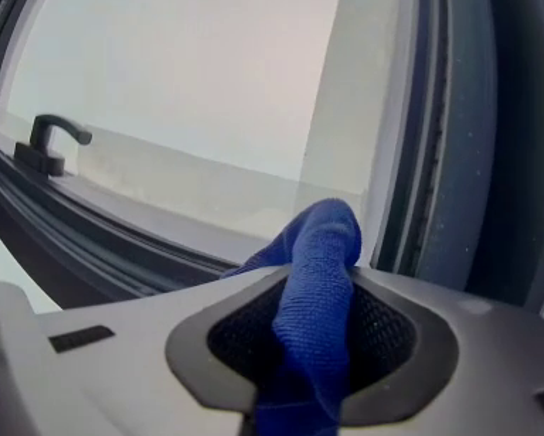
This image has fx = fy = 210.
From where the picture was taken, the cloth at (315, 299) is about 84 millimetres away.
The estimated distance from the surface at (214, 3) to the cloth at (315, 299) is 266 millimetres.
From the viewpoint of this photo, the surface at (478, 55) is 53 millimetres away.
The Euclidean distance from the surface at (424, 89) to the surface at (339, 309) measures 126 millimetres.
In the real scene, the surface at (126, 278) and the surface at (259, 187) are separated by 115 millimetres, point to point.
